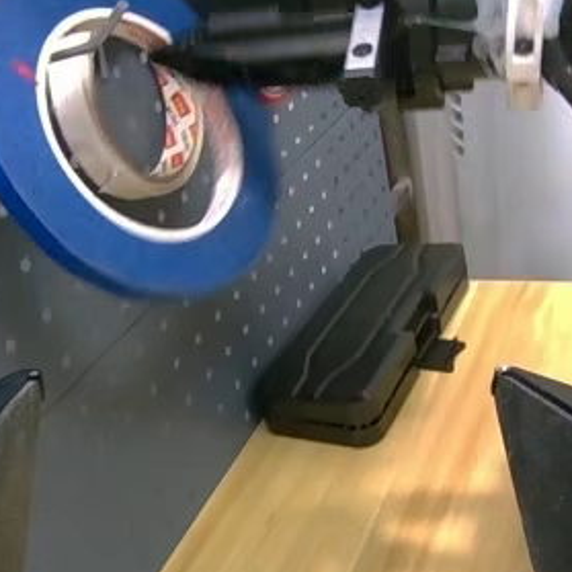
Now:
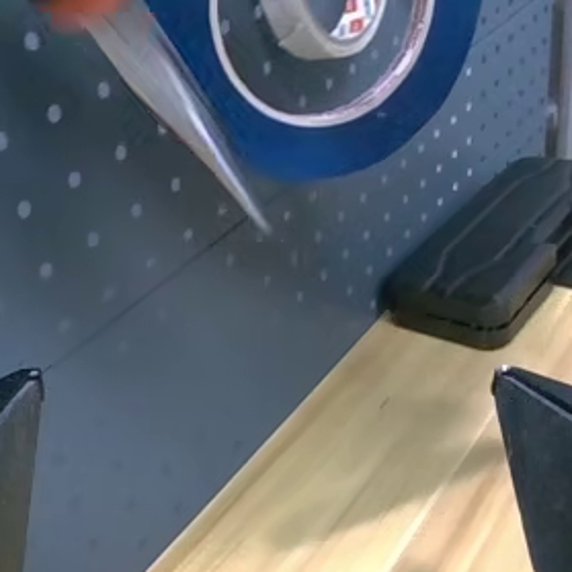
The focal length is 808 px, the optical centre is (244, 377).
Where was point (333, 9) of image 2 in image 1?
[152, 146]
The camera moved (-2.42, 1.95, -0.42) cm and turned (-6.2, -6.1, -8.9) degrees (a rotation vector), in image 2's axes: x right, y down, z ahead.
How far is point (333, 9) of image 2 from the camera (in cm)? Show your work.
Match in image 1: (152, 146)
Lens distortion: small
Corrected for the turn = (152, 146) rotated by (6.2, 6.1, 8.9) degrees = (281, 44)
Disparity in x = 281 - 333 = -52 px
Pixels from centre = 281 - 244 = 37 px
Depth = (focal length · move right - pixels from centre · move ahead) / disparity = (808 · (-2.42) - 37 · (-0.42)) / (-52) = (-1955.36 - (-15.54)) / (-52) = -1939.82 / (-52) = 37.3 cm
